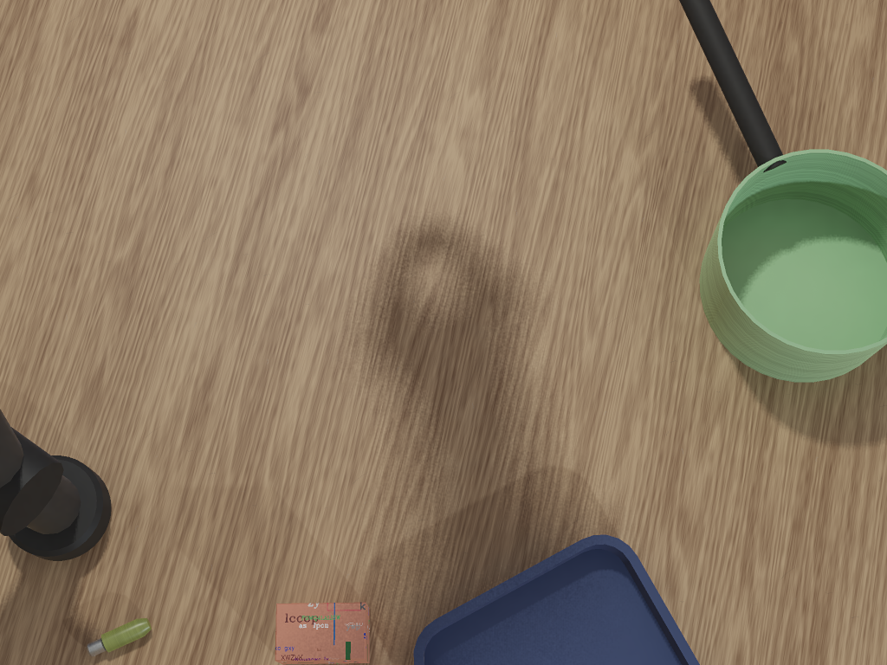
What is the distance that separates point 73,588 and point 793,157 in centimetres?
66.8

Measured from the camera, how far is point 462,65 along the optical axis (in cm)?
121.4

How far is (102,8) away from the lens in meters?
1.232

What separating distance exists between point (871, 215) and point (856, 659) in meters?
0.363

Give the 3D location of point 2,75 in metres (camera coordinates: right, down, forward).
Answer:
(-0.393, -0.228, 1.213)

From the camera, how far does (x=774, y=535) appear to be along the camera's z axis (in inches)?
43.03

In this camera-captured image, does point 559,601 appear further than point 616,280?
No

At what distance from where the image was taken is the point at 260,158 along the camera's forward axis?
118.9 cm

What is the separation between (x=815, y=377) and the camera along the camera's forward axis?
43.73 inches

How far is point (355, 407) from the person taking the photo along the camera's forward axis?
112.5cm

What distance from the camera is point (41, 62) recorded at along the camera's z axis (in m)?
1.217

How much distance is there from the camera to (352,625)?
1.025 meters

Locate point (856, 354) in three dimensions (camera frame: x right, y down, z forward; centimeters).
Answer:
(31.7, 1.7, 104.6)

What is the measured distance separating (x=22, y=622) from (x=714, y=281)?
611 mm

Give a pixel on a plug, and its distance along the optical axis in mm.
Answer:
(119, 636), 1058 mm

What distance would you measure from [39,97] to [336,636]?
54.9 cm
